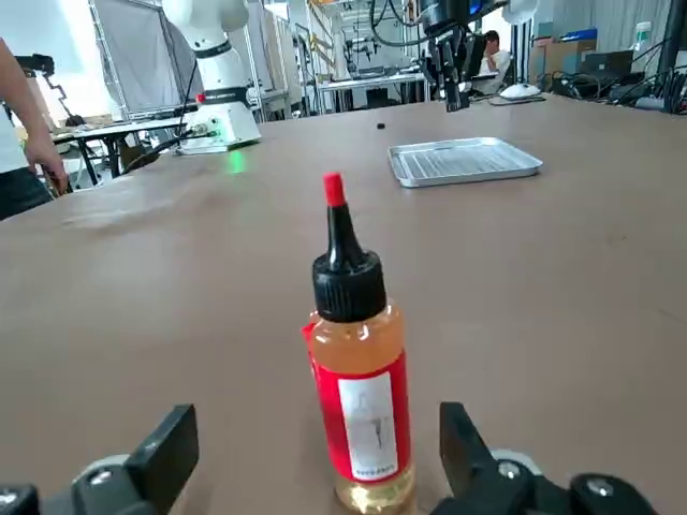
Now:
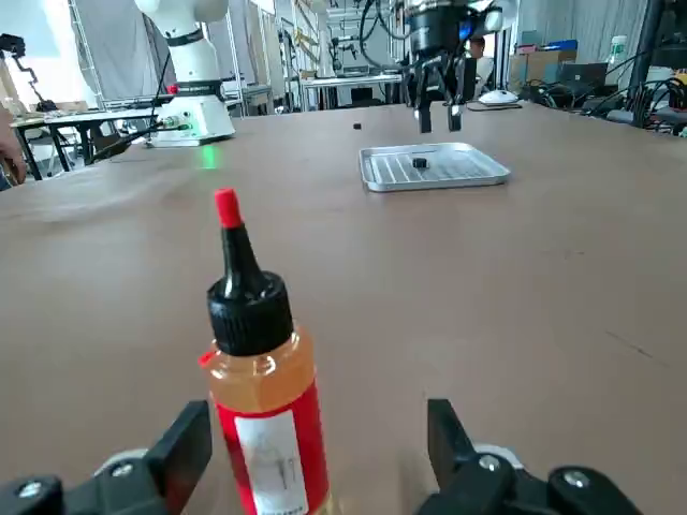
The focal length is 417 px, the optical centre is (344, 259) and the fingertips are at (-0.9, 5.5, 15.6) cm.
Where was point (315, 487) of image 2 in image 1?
[402, 448]
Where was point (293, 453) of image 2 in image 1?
[389, 413]
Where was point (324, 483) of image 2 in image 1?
[408, 446]
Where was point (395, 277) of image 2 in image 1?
[438, 267]
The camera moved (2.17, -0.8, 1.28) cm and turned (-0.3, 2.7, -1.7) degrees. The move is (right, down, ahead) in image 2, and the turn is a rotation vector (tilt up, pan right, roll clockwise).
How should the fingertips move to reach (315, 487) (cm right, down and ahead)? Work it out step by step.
In image 1: (402, 448)
Lens distortion: small
With the camera's turn undone = (402, 448) rotated by (0.3, -2.7, 1.7) degrees = (376, 446)
Disparity in x = 376 - 315 = 61 px
Pixels from centre = 376 - 344 = 32 px
Depth = (focal length · move right - pixels from centre · move ahead) / disparity = (417 · 2.17 - 32 · 1.28) / 61 = (904.89 - 40.96) / 61 = 863.93 / 61 = 14.2 cm
Right of the camera = (x - centre x) · depth / focal length = (315 - 344) · 14.2 / 417 = -1.0 cm
Down from the camera = (y - centre y) · depth / focal length = (487 - 259) · 14.2 / 417 = 7.8 cm
From the fingertips = (right, down, depth) - fingertips = (-1.0, 7.8, 14.2) - (-0.9, 5.5, 15.6) = (-0.1, 2.3, -1.4) cm
Between the fingers? no
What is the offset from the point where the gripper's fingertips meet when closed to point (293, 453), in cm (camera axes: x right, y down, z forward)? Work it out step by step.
In image 1: (389, 413)
Lens distortion: small
With the camera's turn undone = (389, 413) rotated by (0.3, -2.7, 1.7) degrees = (365, 411)
Disparity in x = 365 - 293 = 72 px
Pixels from centre = 365 - 344 = 21 px
Depth = (focal length · move right - pixels from centre · move ahead) / disparity = (417 · 2.17 - 21 · 1.28) / 72 = (904.89 - 26.88) / 72 = 878.01 / 72 = 12.2 cm
Right of the camera = (x - centre x) · depth / focal length = (293 - 344) · 12.2 / 417 = -1.5 cm
Down from the camera = (y - centre y) · depth / focal length = (453 - 259) · 12.2 / 417 = 5.7 cm
From the fingertips = (right, down, depth) - fingertips = (-1.5, 5.7, 12.2) - (-0.9, 5.5, 15.6) = (-0.6, 0.2, -3.4) cm
Between the fingers? maybe
